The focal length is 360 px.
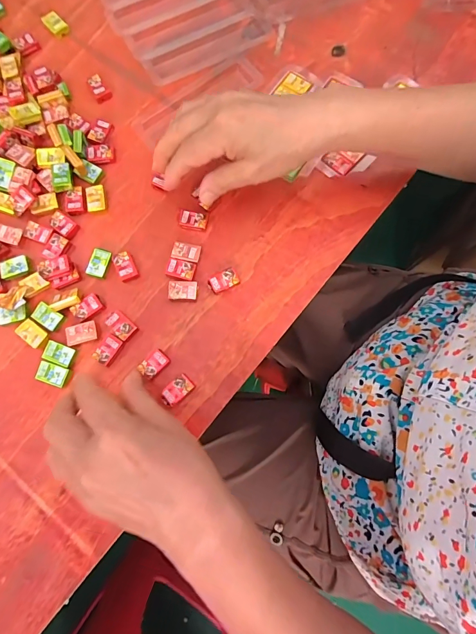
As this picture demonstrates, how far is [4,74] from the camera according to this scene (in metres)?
0.36

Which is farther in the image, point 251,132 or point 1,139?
point 1,139

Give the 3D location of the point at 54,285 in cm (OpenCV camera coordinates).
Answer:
(-16.4, -2.9, 32.0)

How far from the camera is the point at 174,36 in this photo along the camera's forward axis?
379mm

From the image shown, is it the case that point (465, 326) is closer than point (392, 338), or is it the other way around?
point (465, 326)

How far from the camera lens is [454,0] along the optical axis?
386 millimetres

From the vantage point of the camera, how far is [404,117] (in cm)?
26.1

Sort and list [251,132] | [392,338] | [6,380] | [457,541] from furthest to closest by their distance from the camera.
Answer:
[392,338] > [6,380] > [251,132] > [457,541]

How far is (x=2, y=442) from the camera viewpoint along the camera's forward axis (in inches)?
11.74

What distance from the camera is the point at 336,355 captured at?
0.39m

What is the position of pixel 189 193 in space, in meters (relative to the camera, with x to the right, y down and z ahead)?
(-0.046, -0.117, 0.339)

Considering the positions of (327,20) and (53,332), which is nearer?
(53,332)

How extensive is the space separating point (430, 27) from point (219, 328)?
39.3 cm

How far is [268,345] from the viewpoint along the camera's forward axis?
314 mm

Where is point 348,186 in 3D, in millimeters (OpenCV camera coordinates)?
(107, -126, 345)

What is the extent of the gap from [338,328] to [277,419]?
12.4 cm

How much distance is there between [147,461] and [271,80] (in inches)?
14.81

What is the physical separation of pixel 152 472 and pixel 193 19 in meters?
0.45

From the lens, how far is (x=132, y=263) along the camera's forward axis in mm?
323

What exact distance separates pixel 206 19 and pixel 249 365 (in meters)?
0.37

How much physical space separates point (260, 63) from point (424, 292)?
0.30 m

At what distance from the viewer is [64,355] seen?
30.5cm

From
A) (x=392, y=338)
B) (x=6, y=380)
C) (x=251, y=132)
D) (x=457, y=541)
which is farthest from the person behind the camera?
(x=392, y=338)
